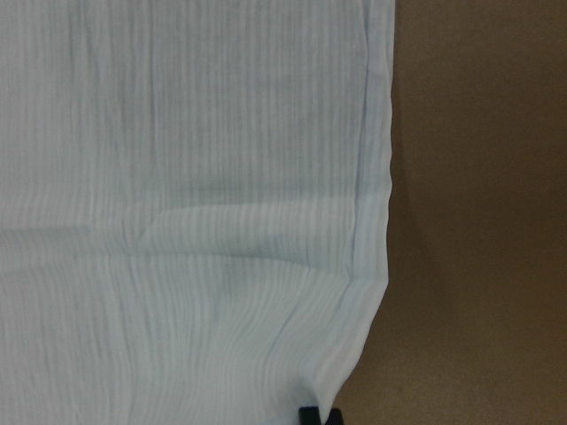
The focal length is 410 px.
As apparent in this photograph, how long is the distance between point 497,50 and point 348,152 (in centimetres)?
9.0

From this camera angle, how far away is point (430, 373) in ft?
0.730

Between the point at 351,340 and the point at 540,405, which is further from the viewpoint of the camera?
the point at 540,405

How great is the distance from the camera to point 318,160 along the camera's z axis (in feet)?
0.718

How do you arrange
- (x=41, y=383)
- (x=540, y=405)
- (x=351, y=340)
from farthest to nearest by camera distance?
1. (x=41, y=383)
2. (x=540, y=405)
3. (x=351, y=340)

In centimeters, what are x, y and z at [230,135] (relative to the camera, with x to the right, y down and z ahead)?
(-2.9, -4.1, 22.2)

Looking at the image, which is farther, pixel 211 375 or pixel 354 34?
pixel 211 375

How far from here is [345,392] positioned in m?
0.228

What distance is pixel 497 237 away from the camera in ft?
0.702

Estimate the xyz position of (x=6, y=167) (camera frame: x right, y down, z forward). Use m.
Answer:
(-0.160, -0.025, 0.235)

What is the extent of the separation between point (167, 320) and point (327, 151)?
130mm

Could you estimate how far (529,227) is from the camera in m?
0.212

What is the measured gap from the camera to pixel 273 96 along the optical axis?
21.8 cm

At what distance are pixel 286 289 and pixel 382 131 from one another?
98 millimetres

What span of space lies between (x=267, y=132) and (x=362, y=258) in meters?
0.084

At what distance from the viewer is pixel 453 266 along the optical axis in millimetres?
217

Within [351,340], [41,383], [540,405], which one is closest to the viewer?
[351,340]

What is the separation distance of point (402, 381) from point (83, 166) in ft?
0.702

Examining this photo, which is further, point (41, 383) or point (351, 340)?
point (41, 383)

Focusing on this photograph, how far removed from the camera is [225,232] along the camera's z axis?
0.227 meters

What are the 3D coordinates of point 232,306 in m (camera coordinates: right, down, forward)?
(-0.029, 0.053, 0.227)

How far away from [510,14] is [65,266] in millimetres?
276

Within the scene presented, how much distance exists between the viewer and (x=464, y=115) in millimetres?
211
